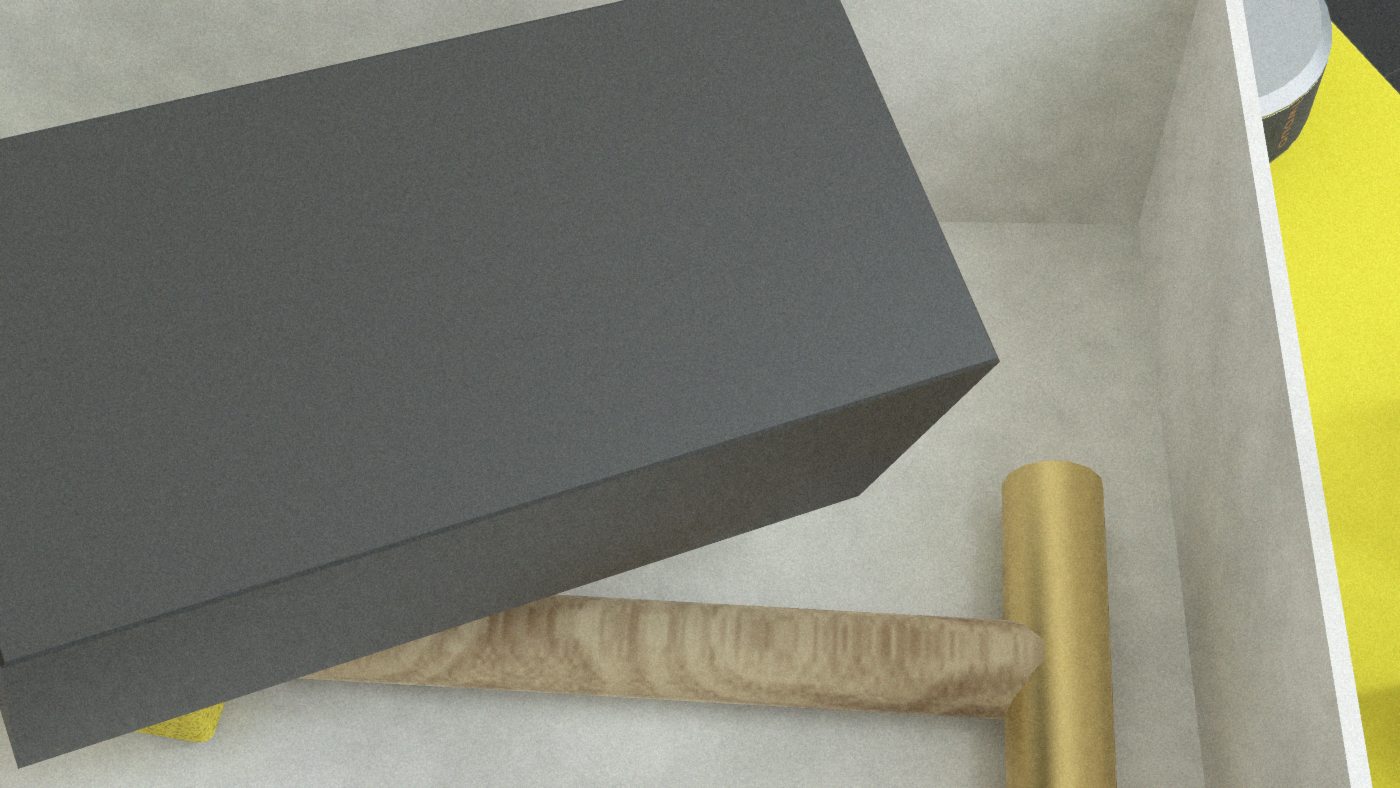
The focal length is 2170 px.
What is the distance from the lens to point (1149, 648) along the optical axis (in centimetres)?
56.7

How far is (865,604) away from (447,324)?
192mm

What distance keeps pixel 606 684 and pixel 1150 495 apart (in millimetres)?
161

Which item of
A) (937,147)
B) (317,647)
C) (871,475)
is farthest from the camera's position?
(937,147)

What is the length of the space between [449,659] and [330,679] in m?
0.03

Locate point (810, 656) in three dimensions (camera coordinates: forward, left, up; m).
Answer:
(0.538, -0.027, -0.065)

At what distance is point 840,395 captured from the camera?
0.44 meters

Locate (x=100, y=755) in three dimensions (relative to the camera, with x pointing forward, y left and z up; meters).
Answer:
(0.550, 0.152, -0.092)

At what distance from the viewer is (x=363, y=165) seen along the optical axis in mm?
428

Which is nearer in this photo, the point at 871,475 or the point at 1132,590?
the point at 871,475

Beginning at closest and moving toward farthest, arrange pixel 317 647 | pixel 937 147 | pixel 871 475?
pixel 317 647 → pixel 871 475 → pixel 937 147

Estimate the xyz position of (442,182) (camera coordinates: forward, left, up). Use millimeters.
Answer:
(432, 51, 42)

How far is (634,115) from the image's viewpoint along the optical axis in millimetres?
448

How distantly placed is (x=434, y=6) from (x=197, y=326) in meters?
0.19

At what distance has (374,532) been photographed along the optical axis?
1.322 feet

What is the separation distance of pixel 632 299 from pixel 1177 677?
20.9 centimetres

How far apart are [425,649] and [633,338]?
0.14m

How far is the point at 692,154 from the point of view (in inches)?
17.65

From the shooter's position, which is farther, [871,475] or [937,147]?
[937,147]

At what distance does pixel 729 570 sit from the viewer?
580mm

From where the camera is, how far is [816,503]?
52.2cm

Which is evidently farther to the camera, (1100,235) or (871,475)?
(1100,235)

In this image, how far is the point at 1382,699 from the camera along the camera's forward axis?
1.843ft
